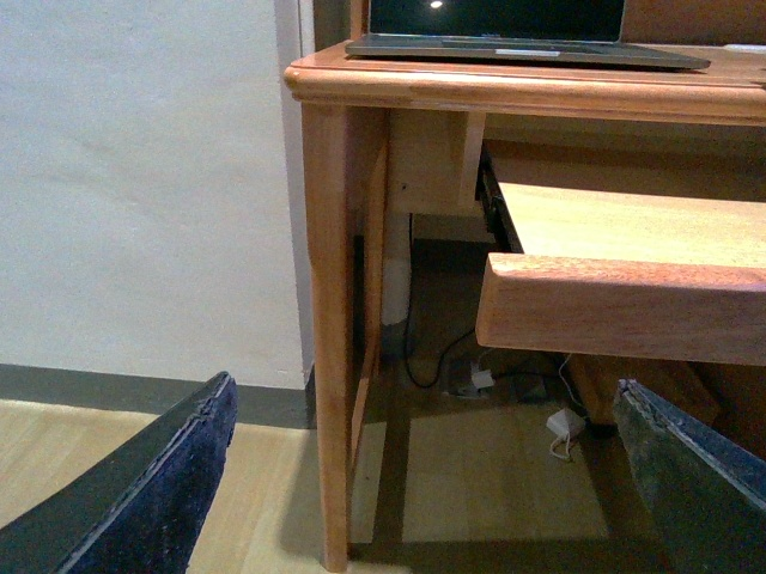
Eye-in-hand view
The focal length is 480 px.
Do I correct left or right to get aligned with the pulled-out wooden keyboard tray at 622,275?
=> Right
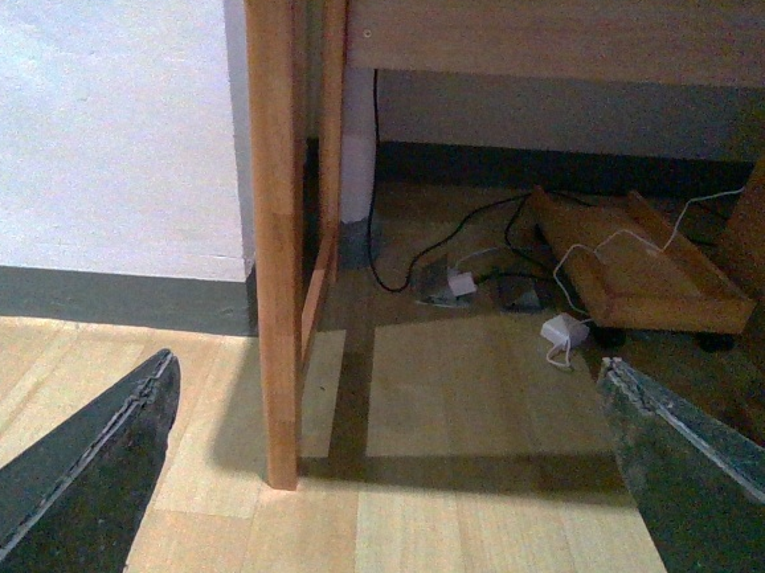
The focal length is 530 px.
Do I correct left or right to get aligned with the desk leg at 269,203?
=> Left
